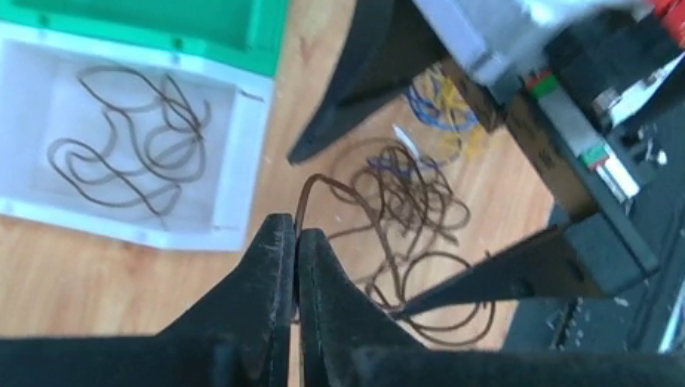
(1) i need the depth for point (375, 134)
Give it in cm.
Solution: 46.4
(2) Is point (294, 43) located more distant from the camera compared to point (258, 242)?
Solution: yes
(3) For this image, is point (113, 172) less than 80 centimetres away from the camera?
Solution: yes
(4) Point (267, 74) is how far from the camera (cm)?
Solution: 43.0
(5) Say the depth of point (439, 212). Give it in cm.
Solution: 46.6
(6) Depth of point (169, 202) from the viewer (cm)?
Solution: 46.1
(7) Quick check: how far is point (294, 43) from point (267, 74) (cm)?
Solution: 4.7
